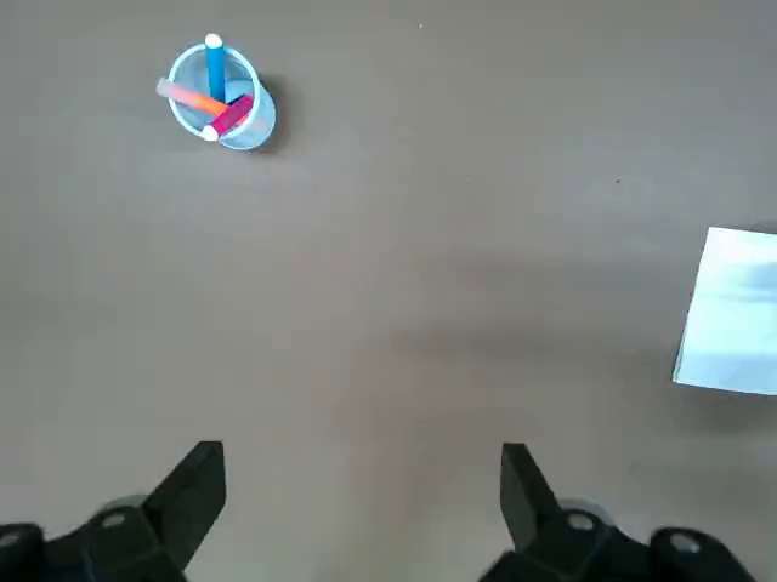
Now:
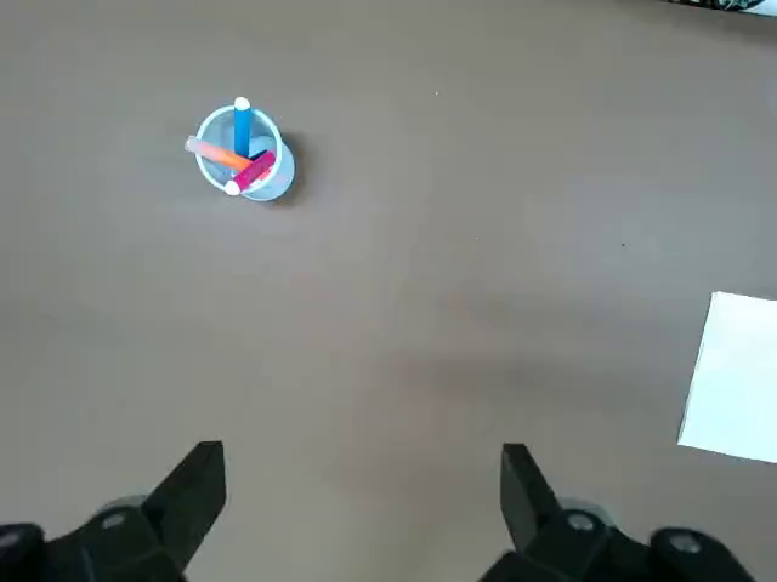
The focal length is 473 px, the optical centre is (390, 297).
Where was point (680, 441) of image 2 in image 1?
[676, 379]
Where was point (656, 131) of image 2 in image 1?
[653, 59]
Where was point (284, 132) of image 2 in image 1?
[263, 74]
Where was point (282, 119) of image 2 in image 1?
[260, 61]
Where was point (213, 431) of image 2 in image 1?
[208, 388]
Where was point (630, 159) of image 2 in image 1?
[626, 91]
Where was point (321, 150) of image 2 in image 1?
[302, 93]
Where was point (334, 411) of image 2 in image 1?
[329, 363]
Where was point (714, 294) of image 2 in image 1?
[710, 229]
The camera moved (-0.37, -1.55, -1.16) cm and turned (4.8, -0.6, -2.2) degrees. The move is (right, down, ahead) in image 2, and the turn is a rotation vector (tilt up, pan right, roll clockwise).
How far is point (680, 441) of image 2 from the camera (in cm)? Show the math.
In image 1: (676, 379)
Lens distortion: small
Corrected for the turn = (676, 379) rotated by (-4.8, 0.6, 2.2) degrees = (684, 433)
Disparity in y = 433 - 441 = -8 px, too small to triangulate
Depth by eye ~ 63.1 cm
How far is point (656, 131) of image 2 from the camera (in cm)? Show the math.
In image 1: (653, 59)
Lens distortion: small
Corrected for the turn = (653, 59) rotated by (-4.8, 0.6, 2.2) degrees = (658, 115)
Disparity in y = 115 - 131 = -16 px
Pixels from centre = 115 - 297 = -182 px
Depth = (focal length * move down - pixels from centre * move ahead) / disparity = (473 * (-1.55) - (-182) * (-1.16)) / (-16) = (-733.15 - 211.12) / (-16) = -944.27 / (-16) = 59.0 cm
